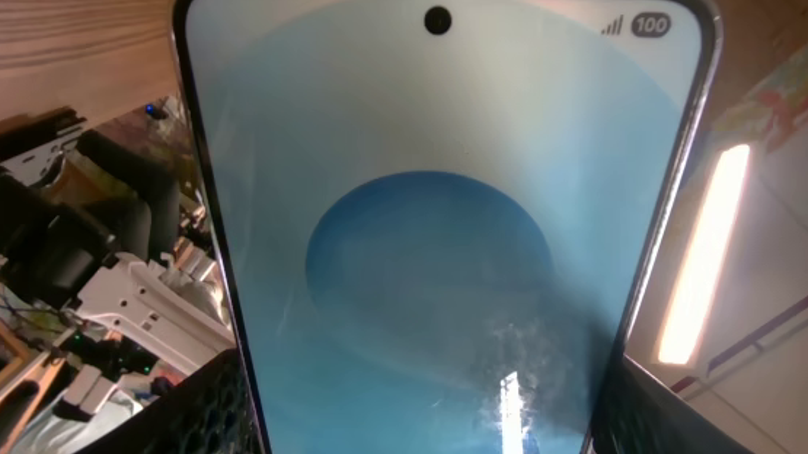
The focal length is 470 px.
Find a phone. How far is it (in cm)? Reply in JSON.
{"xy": [444, 117], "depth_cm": 6.7}
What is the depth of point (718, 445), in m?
0.061
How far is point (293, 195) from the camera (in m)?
0.074
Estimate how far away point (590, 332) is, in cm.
8.3
